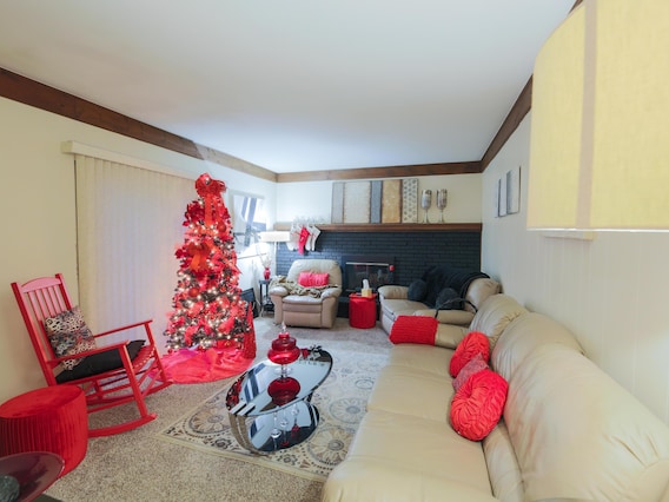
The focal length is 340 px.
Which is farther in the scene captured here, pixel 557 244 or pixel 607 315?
pixel 557 244

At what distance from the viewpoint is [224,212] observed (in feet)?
12.0

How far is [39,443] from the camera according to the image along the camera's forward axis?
1809 mm

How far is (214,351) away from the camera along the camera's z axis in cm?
347

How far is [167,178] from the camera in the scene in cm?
369

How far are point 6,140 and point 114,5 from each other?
147 centimetres

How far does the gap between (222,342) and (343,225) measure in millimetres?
2813

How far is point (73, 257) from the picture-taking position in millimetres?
2798

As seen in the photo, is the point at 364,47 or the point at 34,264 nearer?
the point at 364,47

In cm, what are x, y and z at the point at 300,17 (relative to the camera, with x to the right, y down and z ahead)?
(-18, -121, 174)

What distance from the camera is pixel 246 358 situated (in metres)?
3.56

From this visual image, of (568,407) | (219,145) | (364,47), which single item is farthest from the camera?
(219,145)

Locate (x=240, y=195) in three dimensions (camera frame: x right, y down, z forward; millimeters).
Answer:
(-1404, -837, 5022)

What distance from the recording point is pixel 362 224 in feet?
18.2

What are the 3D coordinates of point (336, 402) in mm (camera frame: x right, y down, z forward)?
(11, 1205, 2690)

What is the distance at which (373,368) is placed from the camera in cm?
337

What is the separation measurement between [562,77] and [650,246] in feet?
3.95

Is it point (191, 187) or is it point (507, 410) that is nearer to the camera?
point (507, 410)

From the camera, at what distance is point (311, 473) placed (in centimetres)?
192

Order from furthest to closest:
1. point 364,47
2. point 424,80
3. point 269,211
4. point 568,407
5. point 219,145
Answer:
1. point 269,211
2. point 219,145
3. point 424,80
4. point 364,47
5. point 568,407

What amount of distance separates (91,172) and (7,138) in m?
0.58

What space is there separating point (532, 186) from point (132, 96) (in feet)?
10.5

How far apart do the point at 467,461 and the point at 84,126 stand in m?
3.62
